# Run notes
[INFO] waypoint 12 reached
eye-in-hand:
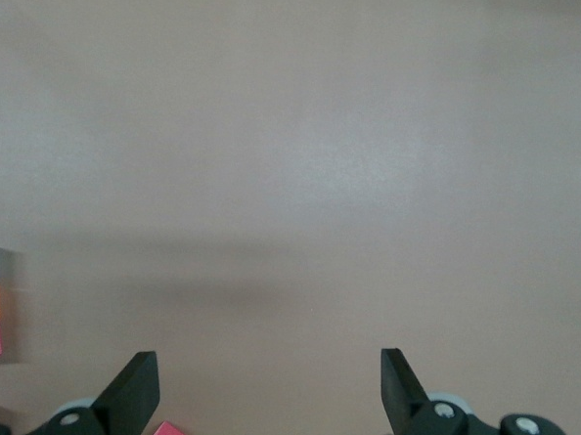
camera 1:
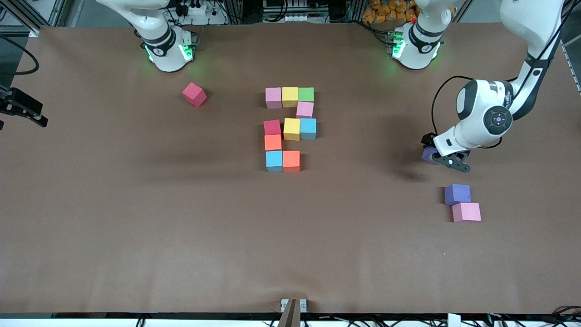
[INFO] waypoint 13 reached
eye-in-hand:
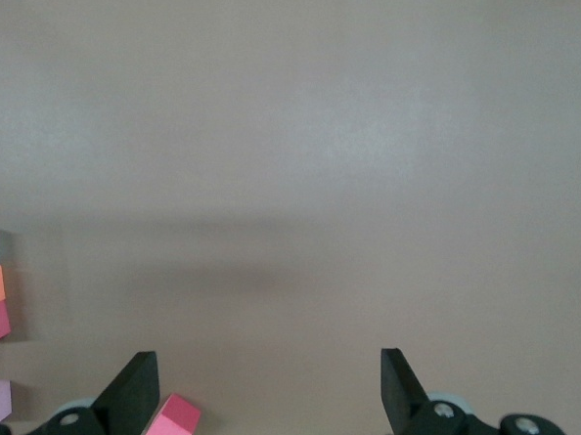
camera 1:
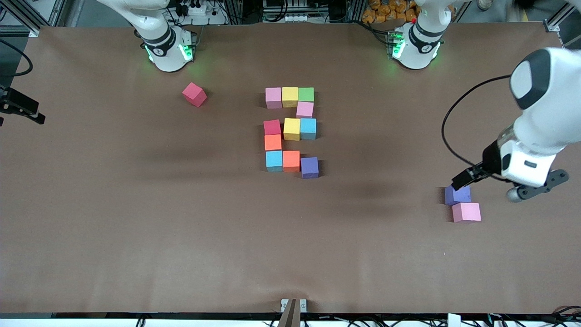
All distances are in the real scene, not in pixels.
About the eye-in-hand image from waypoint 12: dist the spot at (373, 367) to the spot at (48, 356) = 22 inches
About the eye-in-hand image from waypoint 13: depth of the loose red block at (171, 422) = 24 inches
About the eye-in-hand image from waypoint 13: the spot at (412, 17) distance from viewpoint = 22 inches
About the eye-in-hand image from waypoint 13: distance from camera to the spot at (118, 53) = 23 inches
